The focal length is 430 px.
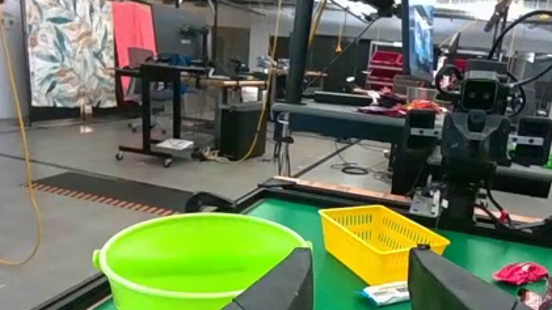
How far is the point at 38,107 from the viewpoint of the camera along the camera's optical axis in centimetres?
607.4

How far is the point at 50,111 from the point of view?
20.243ft

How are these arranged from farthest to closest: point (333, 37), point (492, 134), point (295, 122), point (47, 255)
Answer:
point (333, 37) → point (47, 255) → point (295, 122) → point (492, 134)

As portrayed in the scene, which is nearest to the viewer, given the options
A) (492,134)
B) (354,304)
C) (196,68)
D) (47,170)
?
(354,304)

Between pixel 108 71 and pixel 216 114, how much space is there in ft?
8.32

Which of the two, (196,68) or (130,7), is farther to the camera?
(130,7)

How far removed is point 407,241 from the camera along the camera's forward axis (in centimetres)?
57.7

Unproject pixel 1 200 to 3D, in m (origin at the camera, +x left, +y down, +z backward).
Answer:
(1.976, 0.344, -3.285)

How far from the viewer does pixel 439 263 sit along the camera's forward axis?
0.292 feet

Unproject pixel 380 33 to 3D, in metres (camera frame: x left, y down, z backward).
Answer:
(-1.234, -1.414, -4.972)

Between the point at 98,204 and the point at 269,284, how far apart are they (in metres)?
3.51

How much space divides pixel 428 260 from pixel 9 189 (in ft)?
13.32

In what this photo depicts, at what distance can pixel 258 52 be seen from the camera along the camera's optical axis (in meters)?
5.82

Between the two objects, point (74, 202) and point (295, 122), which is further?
point (74, 202)

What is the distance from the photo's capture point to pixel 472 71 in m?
0.59

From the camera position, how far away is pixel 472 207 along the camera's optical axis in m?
0.70

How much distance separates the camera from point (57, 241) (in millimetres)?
2656

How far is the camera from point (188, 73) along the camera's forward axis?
4.50 metres

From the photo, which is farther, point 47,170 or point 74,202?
point 47,170

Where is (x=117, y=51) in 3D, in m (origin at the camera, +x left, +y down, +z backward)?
(2.262, -1.477, -6.564)

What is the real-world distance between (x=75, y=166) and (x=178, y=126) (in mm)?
1268

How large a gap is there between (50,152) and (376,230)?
4.78 m

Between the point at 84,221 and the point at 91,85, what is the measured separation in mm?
3958
